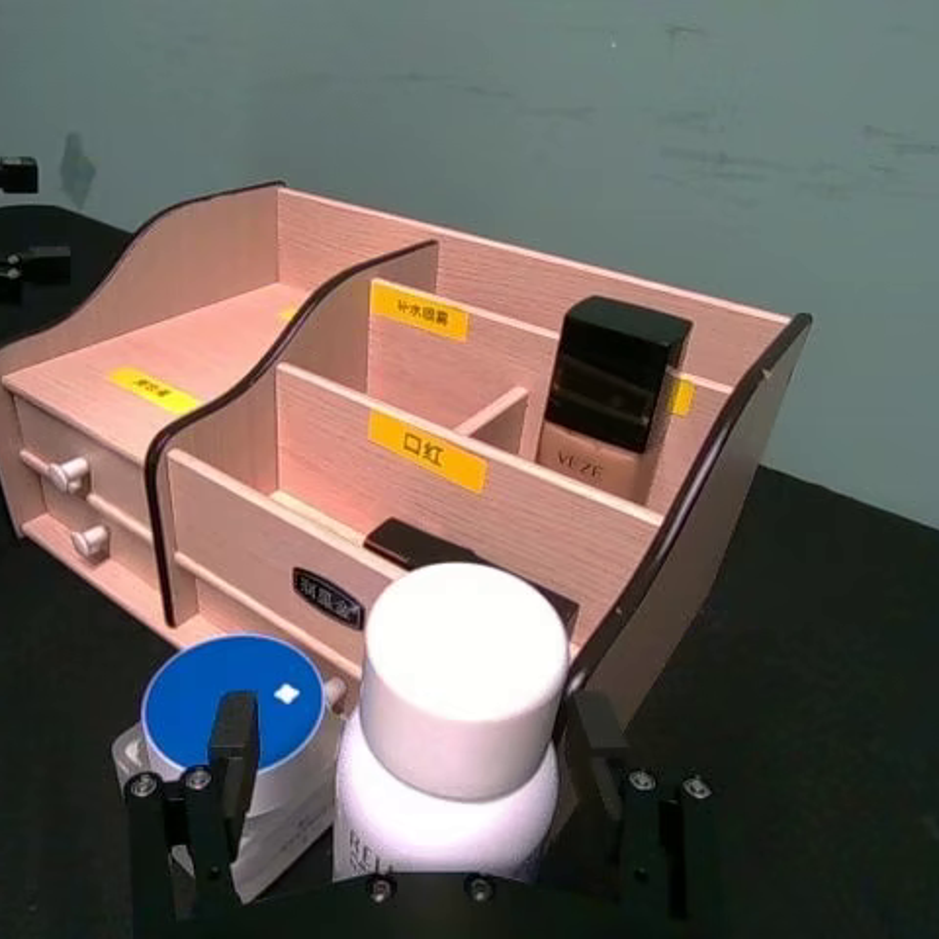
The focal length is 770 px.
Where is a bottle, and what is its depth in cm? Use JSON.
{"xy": [621, 351], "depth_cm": 25.1}
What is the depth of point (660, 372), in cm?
24.7
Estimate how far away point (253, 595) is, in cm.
28.2
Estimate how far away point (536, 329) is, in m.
0.301
